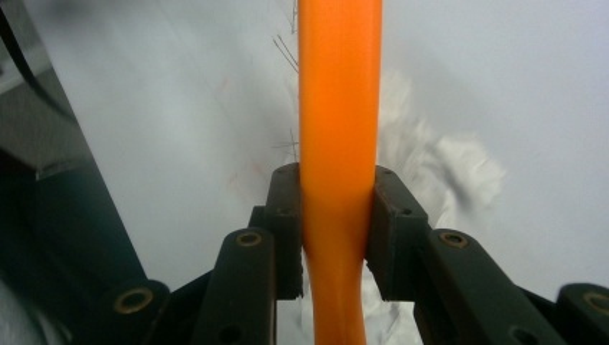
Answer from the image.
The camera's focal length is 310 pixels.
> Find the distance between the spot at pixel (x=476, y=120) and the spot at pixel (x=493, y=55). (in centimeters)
6.0cm
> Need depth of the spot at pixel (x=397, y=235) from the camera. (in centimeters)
7.6cm
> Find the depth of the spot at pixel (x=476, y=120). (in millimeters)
236mm
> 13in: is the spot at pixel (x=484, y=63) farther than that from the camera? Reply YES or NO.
NO
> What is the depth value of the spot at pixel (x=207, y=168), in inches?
9.4in
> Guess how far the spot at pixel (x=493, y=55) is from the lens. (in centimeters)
24.9cm
